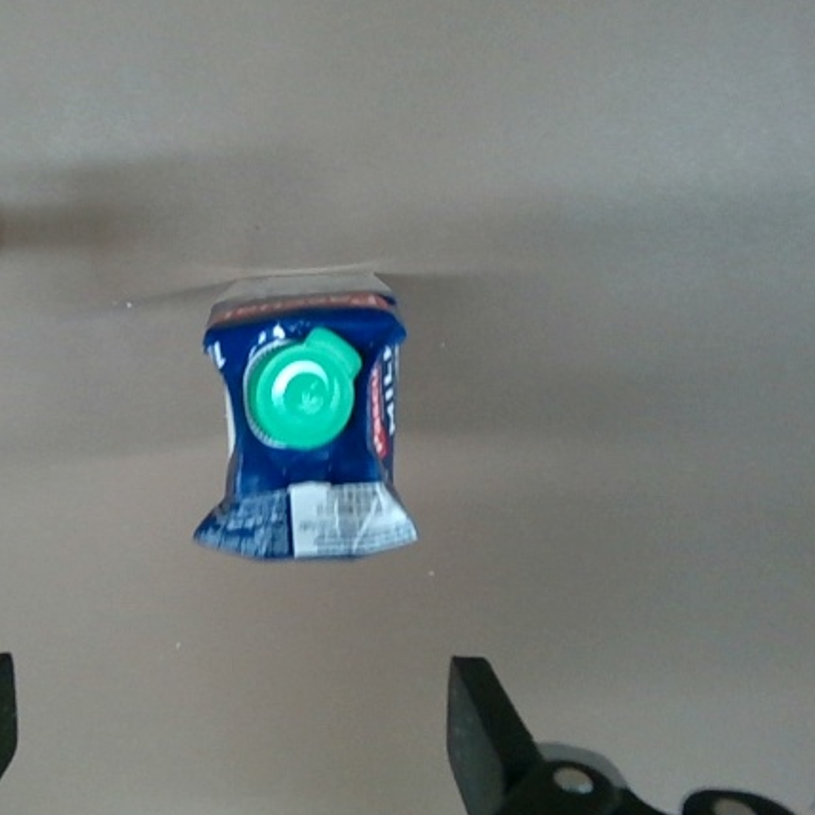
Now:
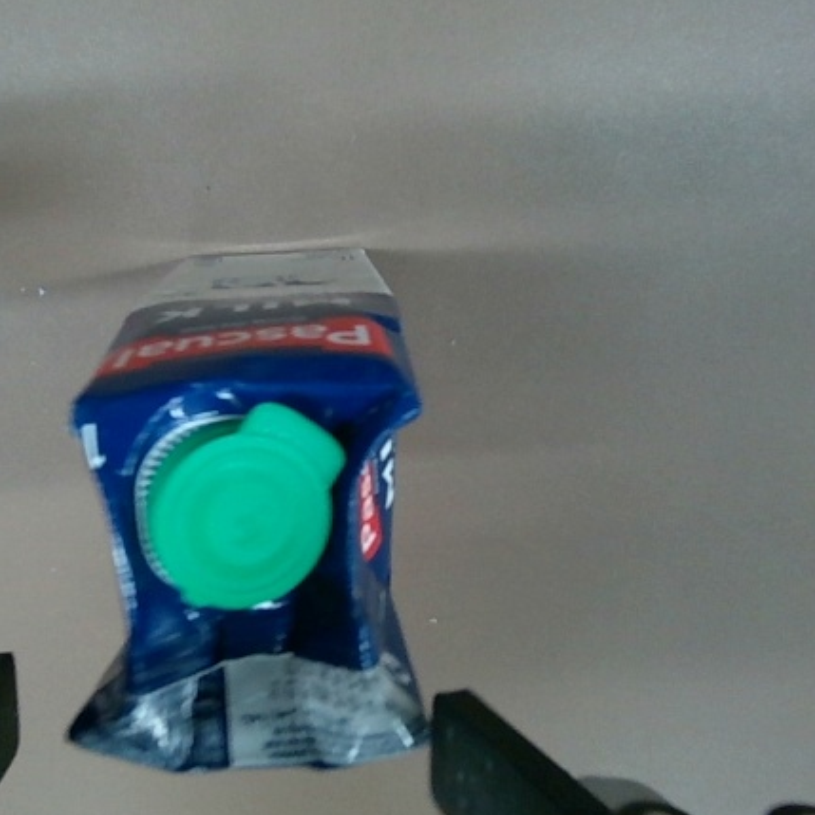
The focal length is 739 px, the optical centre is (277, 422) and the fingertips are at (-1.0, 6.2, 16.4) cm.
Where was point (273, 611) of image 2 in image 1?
[320, 460]
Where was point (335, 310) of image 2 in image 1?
[350, 294]
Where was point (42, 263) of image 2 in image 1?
[130, 283]
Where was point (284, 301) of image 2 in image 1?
[320, 291]
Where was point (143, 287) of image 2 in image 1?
[206, 301]
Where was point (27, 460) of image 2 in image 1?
[110, 436]
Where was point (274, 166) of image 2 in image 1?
[306, 212]
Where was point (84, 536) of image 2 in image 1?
[152, 496]
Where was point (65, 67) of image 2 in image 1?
[155, 141]
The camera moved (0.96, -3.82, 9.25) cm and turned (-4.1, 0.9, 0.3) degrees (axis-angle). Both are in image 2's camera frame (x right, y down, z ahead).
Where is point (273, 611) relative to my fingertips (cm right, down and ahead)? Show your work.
In image 1: (320, 460)
Lens distortion: small
Corrected for the turn = (320, 460) rotated by (4.1, -0.9, -0.3) degrees = (308, 407)
Shift in y = 407 - 611 = -204 px
Pixels from centre = 407 - 422 = -15 px
Depth = (focal length * move down - pixels from centre * move ahead) / shift = (739 * (-3.82) - (-15) * 9.25) / (-204) = (-2822.98 - (-138.75)) / (-204) = -2684.23 / (-204) = 13.2 cm
Right of the camera = (x - centre x) * depth / focal length = (273 - 277) * 13.2 / 739 = -0.1 cm
Down from the camera = (y - centre y) * depth / focal length = (611 - 422) * 13.2 / 739 = 3.4 cm
Offset = (right, down, depth) - fingertips = (-0.1, 3.4, 13.2) - (-1.0, 6.2, 16.4) = (0.9, -2.8, -3.2) cm
Would closing now pinch that exact spot? no
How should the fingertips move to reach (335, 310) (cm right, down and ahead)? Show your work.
In image 1: (350, 294)
Lens distortion: small
Corrected for the turn = (350, 294) rotated by (4.1, -0.9, -0.3) degrees = (338, 239)
Shift in y = 239 - 310 = -71 px
Pixels from centre = 239 - 422 = -183 px
Depth = (focal length * move down - pixels from centre * move ahead) / shift = (739 * (-3.82) - (-183) * 9.25) / (-71) = (-2822.98 - (-1692.75)) / (-71) = -1130.23 / (-71) = 15.9 cm
Right of the camera = (x - centre x) * depth / focal length = (335 - 277) * 15.9 / 739 = 1.2 cm
Down from the camera = (y - centre y) * depth / focal length = (310 - 422) * 15.9 / 739 = -2.4 cm
Offset = (right, down, depth) - fingertips = (1.2, -2.4, 15.9) - (-1.0, 6.2, 16.4) = (2.2, -8.6, -0.5) cm
Would closing now pinch that exact spot? no
